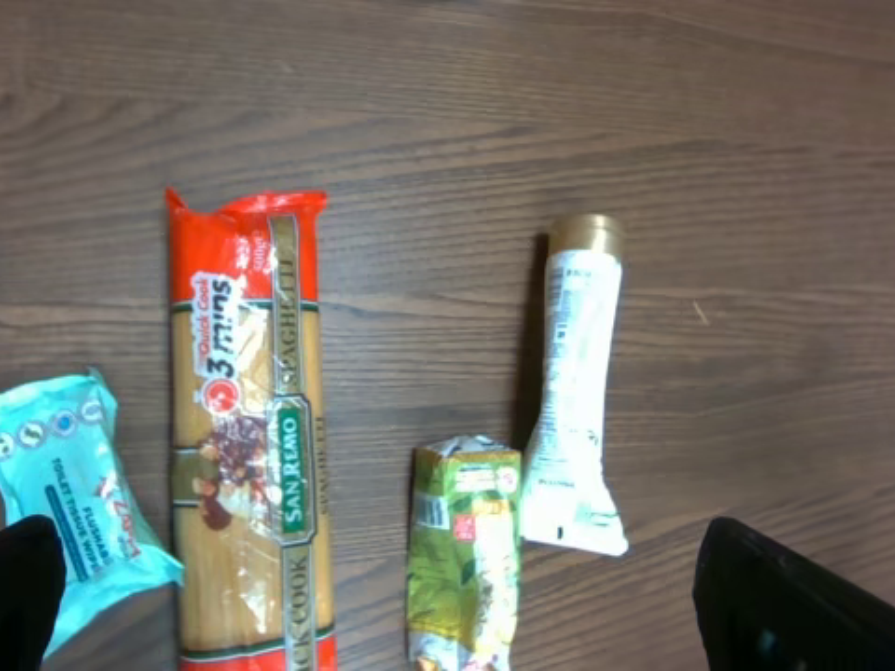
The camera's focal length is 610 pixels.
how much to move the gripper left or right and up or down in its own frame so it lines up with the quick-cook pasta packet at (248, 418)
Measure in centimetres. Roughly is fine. left 6 centimetres; down 11 centimetres
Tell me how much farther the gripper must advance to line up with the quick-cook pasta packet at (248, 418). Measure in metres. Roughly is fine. 0.20 metres
